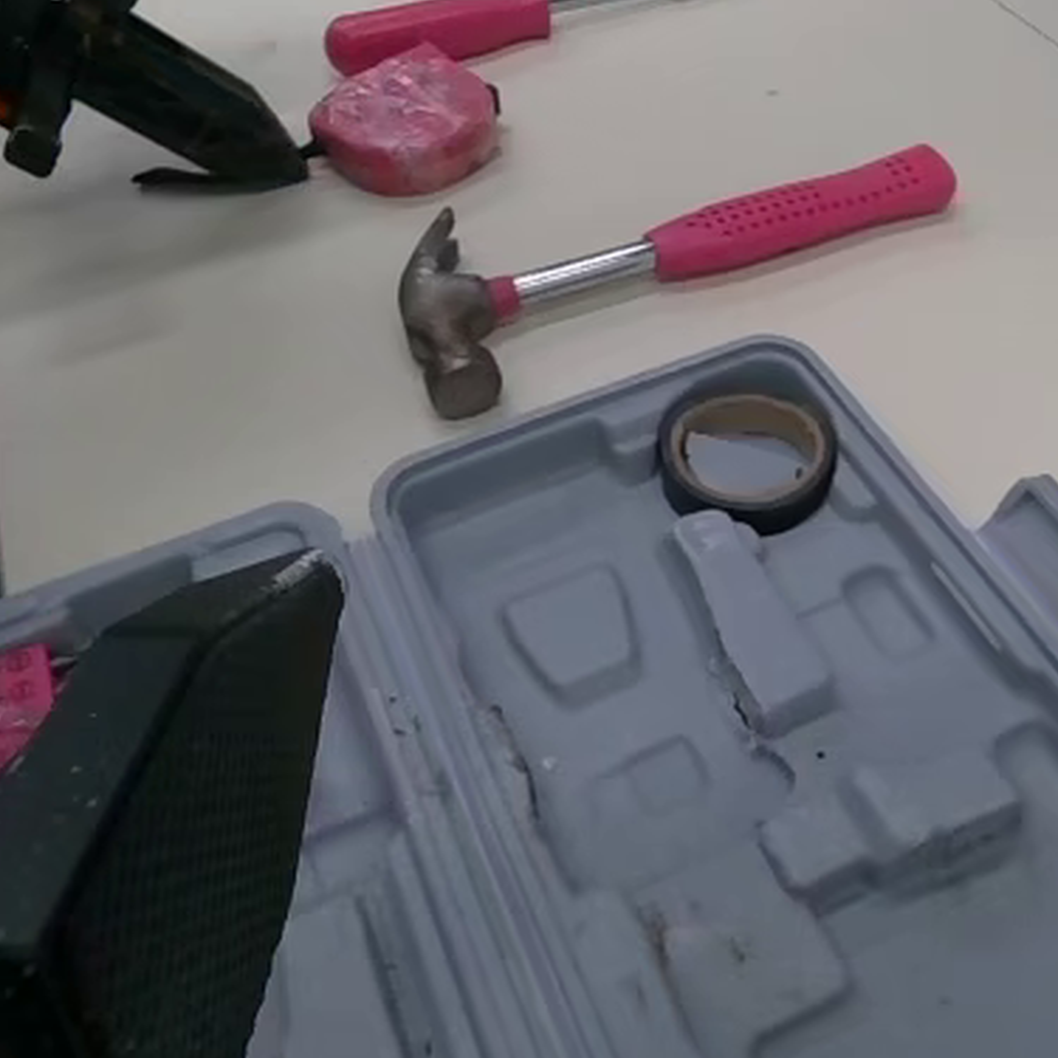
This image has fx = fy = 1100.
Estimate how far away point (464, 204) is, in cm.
36.2
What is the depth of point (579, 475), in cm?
27.9
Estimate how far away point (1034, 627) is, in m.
0.23
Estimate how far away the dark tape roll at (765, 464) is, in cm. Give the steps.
Real size: about 4.3 cm
Edges: (659, 437), (829, 480)
Size in pixels = sqrt((829 - 659)^2 + (480 - 437)^2) = 175 px
Depth = focal length * real size / size in pixels = 1100 * 4.3 / 175 = 27.0 cm
